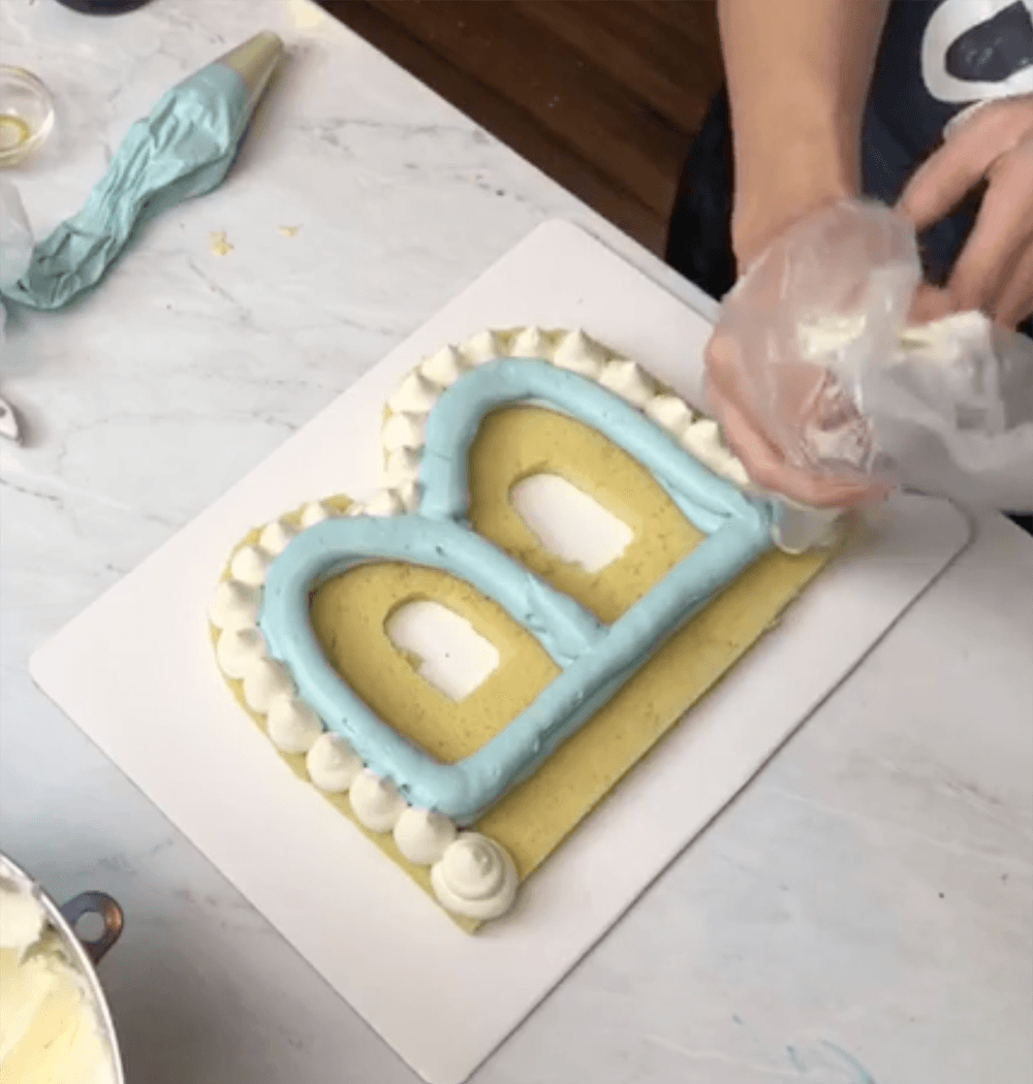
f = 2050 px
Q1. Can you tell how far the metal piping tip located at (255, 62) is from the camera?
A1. 1.083 m

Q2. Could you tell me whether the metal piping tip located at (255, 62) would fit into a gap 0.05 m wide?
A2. yes

